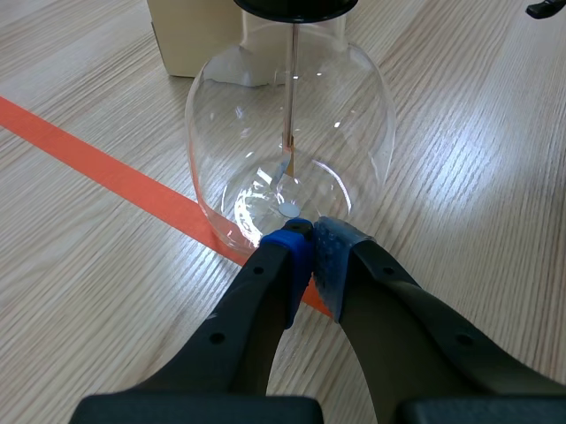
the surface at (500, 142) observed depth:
9 inches
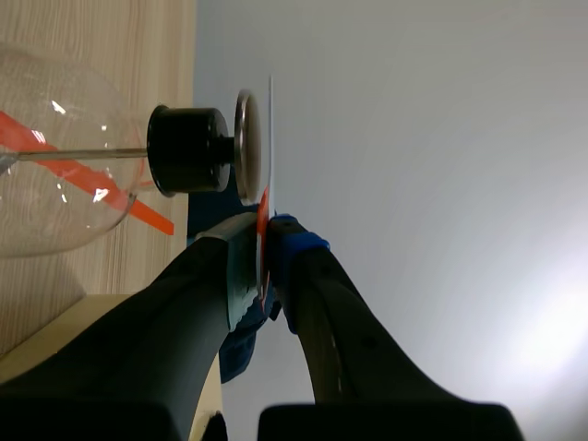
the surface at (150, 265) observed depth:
17 inches
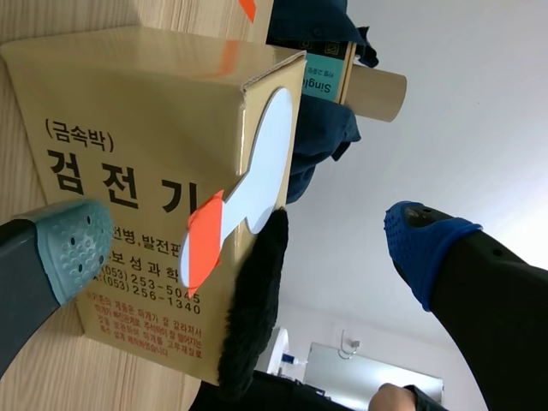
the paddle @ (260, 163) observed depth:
6 inches
